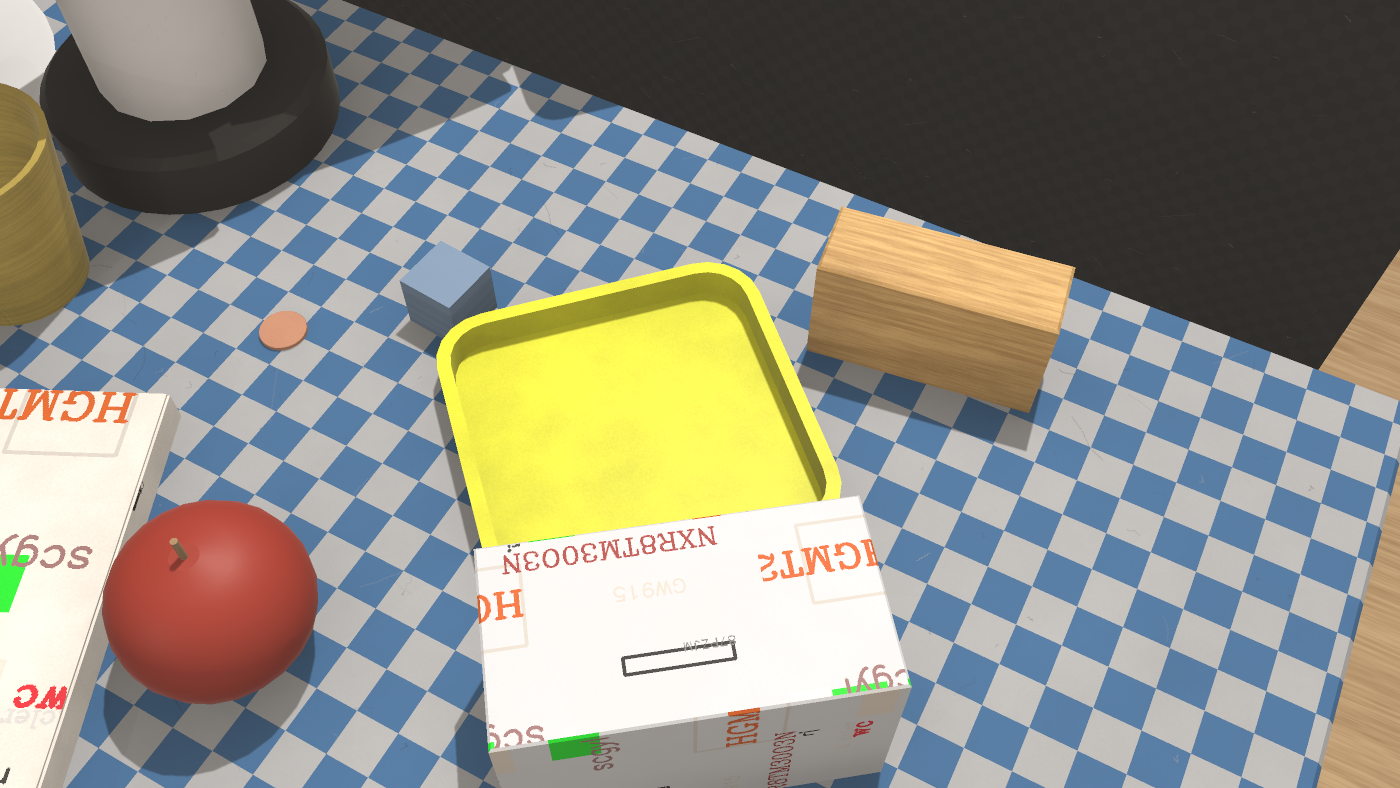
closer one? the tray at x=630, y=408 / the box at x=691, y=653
box
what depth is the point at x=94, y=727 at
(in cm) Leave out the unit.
45.0
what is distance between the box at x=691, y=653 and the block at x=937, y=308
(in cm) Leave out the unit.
18.2
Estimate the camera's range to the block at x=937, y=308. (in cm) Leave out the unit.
49.7
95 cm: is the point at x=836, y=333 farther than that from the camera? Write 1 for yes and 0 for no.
0
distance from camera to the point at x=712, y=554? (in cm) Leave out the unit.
40.6
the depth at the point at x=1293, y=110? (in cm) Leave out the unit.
73.6
